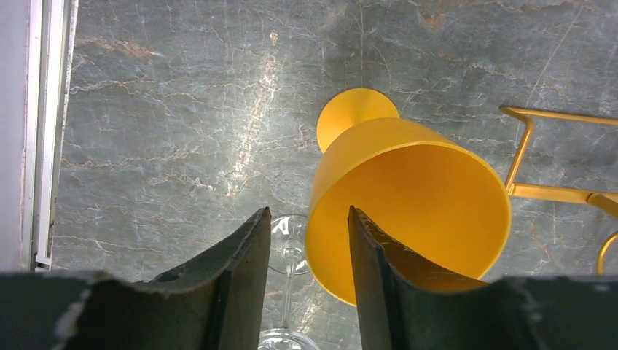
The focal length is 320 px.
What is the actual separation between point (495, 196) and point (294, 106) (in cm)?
18.3

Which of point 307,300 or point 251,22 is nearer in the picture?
point 251,22

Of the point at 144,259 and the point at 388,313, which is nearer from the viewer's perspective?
the point at 388,313

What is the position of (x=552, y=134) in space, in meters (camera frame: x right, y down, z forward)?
(0.215, -0.038, 0.282)

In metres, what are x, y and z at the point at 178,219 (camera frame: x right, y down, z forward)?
(-0.138, 0.044, 0.319)

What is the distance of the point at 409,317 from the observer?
2.38 inches

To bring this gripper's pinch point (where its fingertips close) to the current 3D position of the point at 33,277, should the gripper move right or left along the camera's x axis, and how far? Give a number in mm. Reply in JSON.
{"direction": "left", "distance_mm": 28}

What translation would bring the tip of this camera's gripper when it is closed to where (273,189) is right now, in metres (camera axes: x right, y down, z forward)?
(-0.037, -0.006, 0.155)

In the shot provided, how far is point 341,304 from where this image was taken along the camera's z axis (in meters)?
0.361

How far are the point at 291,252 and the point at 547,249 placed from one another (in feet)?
0.888

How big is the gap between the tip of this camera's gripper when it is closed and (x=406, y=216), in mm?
66

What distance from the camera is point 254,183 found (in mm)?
302

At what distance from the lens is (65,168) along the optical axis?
29.8 centimetres

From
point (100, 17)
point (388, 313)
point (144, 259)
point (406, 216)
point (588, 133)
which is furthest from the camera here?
point (144, 259)

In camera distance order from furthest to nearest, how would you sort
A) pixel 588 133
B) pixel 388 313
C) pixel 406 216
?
pixel 588 133, pixel 406 216, pixel 388 313

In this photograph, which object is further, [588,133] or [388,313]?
[588,133]

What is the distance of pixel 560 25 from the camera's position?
247 mm

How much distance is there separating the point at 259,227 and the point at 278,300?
27.2cm

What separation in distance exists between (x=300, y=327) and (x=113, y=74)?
1.071 ft

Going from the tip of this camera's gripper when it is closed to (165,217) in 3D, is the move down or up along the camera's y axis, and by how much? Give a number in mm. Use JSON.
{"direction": "down", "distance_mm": 23}

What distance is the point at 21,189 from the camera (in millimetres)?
328

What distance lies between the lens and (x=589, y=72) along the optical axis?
0.856 feet

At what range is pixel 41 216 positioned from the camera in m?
0.331

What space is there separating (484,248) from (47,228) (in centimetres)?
40.7

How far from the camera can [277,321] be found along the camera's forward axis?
37.2 centimetres

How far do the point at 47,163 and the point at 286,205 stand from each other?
9.35 inches

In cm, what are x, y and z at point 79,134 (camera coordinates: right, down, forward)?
(-21.4, -3.8, 28.5)
